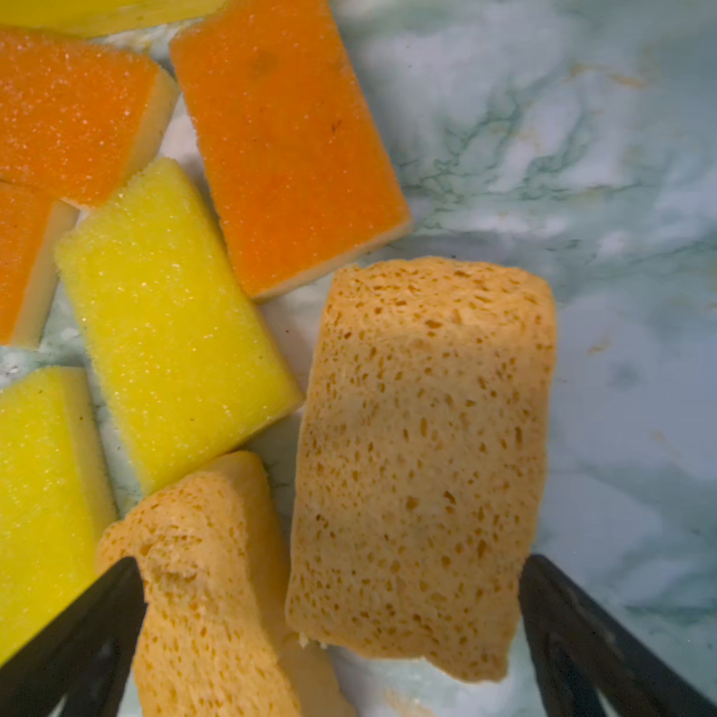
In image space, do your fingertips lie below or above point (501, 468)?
below

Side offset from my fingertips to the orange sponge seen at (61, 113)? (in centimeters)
left by 12.4 centimeters

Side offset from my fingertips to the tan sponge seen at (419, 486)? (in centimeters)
right by 2.9 centimeters

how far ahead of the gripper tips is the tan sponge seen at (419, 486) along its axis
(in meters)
0.024 meters

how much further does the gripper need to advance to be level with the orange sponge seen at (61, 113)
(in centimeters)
15.5 centimeters

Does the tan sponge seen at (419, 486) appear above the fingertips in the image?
yes

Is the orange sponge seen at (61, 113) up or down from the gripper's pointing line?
up

